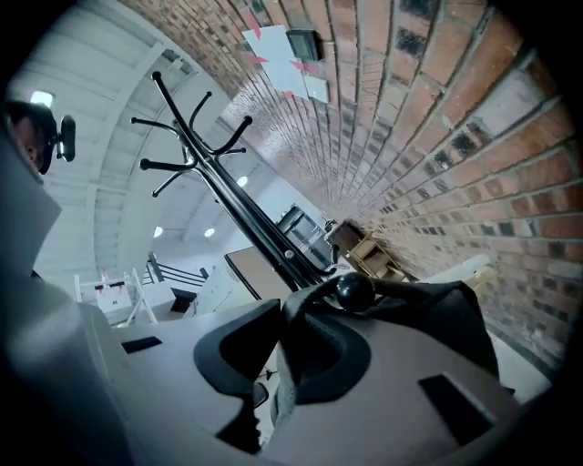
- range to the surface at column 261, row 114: 32.5 inches
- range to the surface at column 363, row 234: 70.6 inches
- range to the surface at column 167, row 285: 108.9 inches
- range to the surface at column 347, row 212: 61.1 inches
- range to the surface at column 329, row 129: 19.2 inches
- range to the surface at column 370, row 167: 19.7 inches
